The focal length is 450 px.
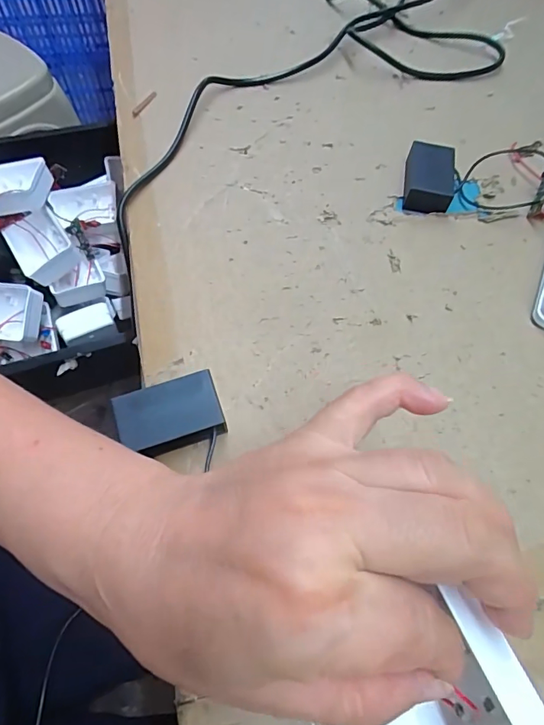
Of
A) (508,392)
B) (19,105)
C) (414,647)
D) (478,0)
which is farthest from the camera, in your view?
(19,105)

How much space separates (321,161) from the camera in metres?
0.316

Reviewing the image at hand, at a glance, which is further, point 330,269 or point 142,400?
point 330,269

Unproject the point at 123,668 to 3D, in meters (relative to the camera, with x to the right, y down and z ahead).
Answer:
(-0.124, 0.254, 0.372)

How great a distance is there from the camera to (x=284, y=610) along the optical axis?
0.105m

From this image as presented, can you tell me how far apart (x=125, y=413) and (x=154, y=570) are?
9.1 cm

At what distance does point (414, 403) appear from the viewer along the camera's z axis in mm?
160

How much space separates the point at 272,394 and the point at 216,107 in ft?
0.797

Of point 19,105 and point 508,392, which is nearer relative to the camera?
point 508,392

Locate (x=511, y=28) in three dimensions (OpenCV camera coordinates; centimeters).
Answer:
(21.8, -30.5, 40.9)

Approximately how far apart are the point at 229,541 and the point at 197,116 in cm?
31.6

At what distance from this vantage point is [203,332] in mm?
248

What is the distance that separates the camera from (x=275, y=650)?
0.105 m

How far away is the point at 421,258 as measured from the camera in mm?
279

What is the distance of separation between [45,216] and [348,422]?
462 mm

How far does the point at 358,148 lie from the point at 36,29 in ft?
5.172

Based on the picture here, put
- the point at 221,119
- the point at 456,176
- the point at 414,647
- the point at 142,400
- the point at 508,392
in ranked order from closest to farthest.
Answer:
the point at 414,647 < the point at 142,400 < the point at 508,392 < the point at 456,176 < the point at 221,119

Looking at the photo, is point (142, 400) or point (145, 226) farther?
point (145, 226)

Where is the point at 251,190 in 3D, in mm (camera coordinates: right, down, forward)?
(-14, -116, 301)

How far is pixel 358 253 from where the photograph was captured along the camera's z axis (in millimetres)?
277

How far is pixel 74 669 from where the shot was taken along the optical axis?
14.02 inches

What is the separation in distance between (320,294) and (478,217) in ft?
0.413

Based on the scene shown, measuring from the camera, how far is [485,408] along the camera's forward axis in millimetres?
232
